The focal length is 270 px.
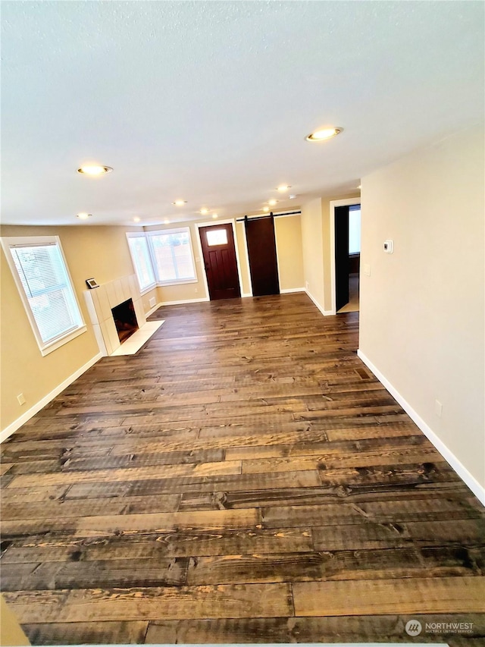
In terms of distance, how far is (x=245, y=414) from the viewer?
2.72 m

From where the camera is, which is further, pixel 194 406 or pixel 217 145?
pixel 194 406

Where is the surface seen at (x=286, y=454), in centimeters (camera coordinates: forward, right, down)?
(218, 36, 108)

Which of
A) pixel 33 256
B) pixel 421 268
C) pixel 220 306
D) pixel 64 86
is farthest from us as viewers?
pixel 220 306

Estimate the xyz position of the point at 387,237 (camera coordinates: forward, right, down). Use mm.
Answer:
(2516, 1377, -820)

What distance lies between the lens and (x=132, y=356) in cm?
462

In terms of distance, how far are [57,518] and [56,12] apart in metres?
2.62

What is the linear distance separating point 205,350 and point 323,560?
327cm

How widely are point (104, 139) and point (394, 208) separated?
230cm

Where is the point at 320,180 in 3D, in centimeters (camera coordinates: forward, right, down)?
(280, 83, -150)

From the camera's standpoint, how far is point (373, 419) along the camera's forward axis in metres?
2.41

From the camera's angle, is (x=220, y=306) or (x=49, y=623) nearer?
(x=49, y=623)

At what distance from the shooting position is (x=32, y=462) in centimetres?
247

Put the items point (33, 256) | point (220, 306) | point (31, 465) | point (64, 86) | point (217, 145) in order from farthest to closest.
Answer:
point (220, 306)
point (33, 256)
point (31, 465)
point (217, 145)
point (64, 86)

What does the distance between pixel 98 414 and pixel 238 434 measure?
5.74 feet

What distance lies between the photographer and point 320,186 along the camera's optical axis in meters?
3.29

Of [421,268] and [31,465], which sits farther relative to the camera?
[31,465]

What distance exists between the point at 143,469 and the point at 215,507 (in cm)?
76

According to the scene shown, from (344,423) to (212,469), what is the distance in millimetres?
1231

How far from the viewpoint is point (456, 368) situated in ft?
5.88

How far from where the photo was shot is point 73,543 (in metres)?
1.73

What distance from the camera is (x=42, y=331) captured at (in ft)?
11.6

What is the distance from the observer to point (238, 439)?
2402mm
